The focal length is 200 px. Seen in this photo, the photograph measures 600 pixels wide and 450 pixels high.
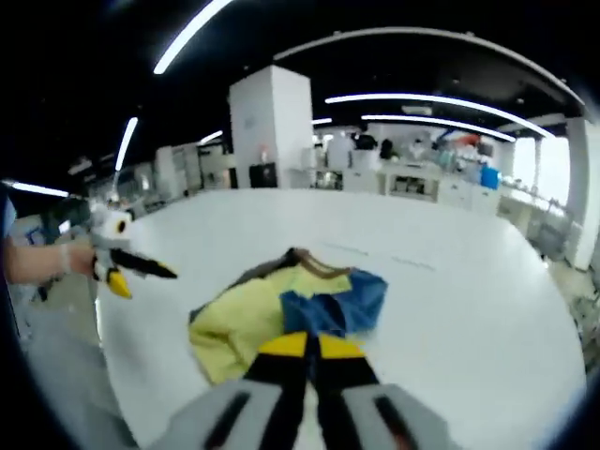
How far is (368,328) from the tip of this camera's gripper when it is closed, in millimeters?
163

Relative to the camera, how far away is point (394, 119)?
16.369 ft

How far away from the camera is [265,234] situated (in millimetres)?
610

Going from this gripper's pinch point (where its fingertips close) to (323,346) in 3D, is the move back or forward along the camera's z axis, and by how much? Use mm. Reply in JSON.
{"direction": "back", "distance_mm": 32}

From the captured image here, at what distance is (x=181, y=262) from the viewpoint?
1.571 ft

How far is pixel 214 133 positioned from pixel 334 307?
20.863 feet

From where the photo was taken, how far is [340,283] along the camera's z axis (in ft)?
1.16

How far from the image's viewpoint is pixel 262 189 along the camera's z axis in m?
1.35

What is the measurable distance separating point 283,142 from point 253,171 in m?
0.61

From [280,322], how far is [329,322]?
65 millimetres

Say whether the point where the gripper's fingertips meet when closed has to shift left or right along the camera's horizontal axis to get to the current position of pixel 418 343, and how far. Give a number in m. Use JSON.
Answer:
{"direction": "right", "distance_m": 0.146}

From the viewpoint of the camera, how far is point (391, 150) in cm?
479.9

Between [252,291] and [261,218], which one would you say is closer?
[252,291]

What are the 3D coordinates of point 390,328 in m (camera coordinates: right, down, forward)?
(0.124, 0.130, 0.256)

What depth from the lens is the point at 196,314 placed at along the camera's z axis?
0.968ft

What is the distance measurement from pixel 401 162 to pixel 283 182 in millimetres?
3229

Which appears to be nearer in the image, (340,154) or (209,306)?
(209,306)

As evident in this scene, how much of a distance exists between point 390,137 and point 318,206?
6.06 m

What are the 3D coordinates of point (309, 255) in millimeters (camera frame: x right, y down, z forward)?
(4, 31, 445)

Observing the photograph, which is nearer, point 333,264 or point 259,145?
point 333,264

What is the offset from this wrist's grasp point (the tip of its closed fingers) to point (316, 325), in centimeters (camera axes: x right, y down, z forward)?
(-0.1, 4.6, 9.5)

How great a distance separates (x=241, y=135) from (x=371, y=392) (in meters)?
3.38

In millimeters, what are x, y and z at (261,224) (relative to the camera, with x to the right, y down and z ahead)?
(-171, -63, 703)

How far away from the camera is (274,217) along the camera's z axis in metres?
0.75

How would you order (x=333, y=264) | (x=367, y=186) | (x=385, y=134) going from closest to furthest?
1. (x=333, y=264)
2. (x=367, y=186)
3. (x=385, y=134)

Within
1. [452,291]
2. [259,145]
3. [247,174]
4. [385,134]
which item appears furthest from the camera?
[385,134]

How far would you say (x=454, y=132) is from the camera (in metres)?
4.13
